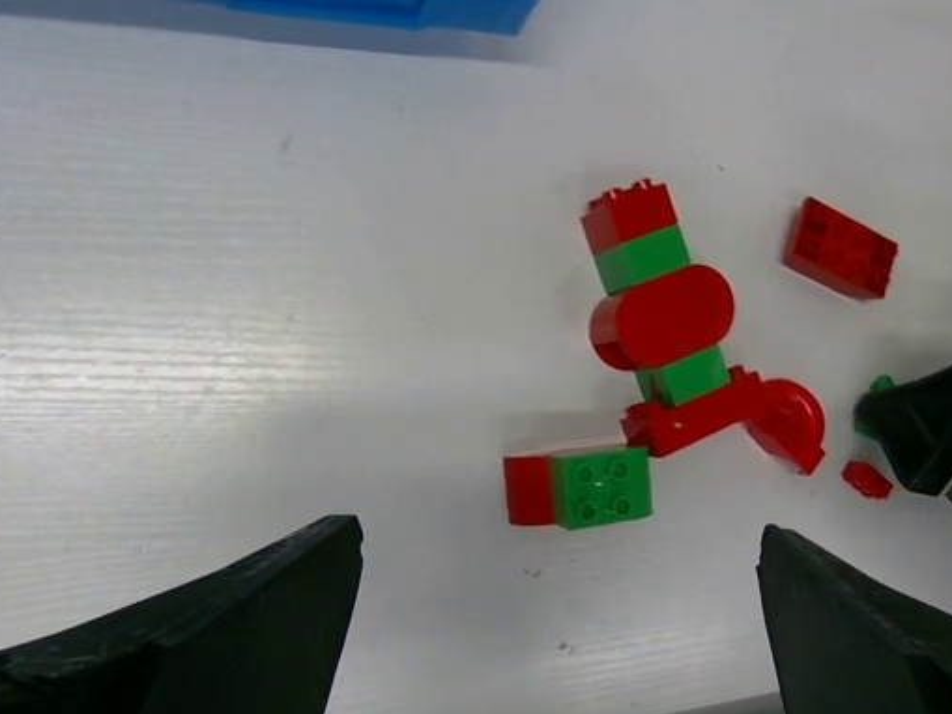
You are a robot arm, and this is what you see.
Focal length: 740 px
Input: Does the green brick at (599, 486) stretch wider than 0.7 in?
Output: yes
